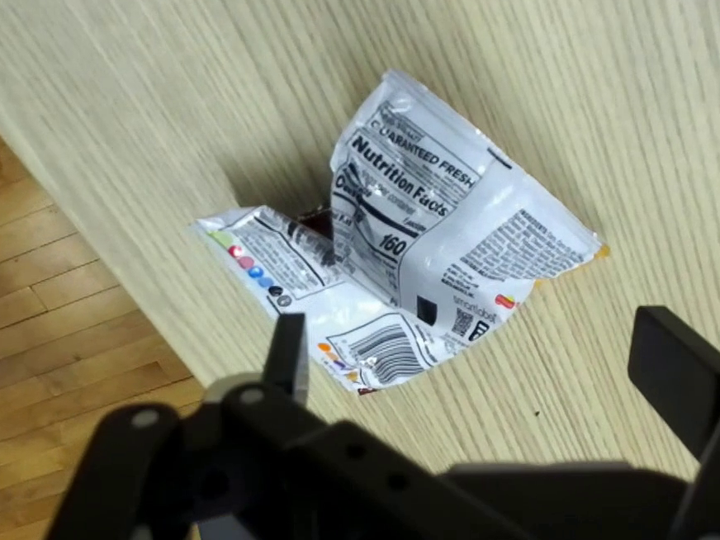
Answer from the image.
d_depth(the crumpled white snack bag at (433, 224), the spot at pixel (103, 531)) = 13.1 cm
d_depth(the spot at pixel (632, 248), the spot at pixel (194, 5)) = 4.4 cm
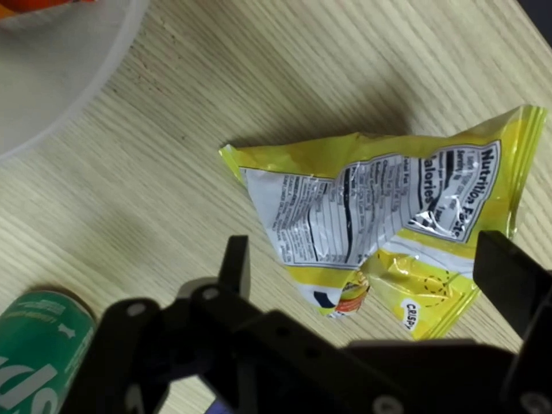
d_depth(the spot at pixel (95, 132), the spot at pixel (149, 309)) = 11.9 cm
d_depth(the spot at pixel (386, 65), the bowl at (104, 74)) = 6.8 cm
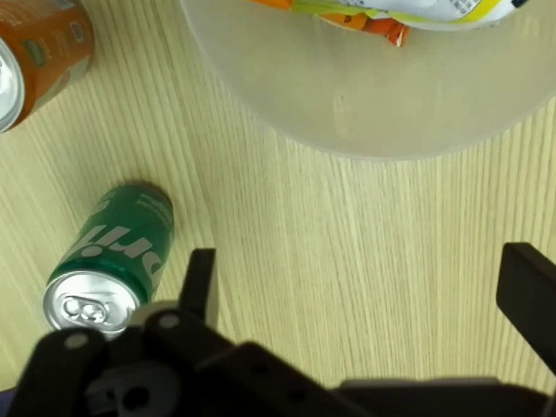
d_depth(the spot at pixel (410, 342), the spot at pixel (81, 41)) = 13.1 cm
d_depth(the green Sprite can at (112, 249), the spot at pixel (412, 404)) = 18.7 cm
